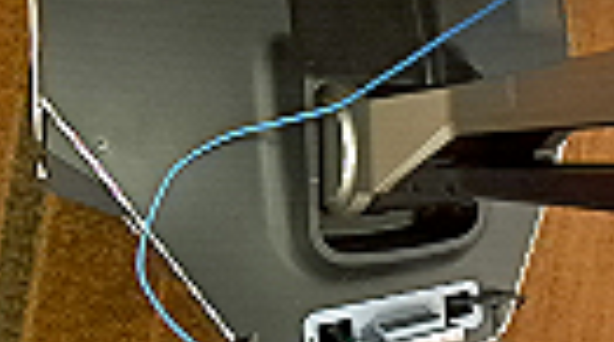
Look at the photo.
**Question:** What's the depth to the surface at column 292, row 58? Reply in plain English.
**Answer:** About 0.411 m.

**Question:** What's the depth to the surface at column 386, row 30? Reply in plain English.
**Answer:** About 0.502 m.

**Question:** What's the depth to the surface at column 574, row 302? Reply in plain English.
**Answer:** About 1.083 m.

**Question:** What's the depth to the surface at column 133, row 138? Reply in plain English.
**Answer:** About 0.364 m.

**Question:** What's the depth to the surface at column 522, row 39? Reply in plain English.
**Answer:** About 0.549 m.

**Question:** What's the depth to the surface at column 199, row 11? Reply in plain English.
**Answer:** About 0.391 m.

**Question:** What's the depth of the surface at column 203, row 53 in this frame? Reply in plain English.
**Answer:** Its depth is about 0.389 m.

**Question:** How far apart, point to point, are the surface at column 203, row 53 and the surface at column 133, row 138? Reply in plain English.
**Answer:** approx 0.099 m

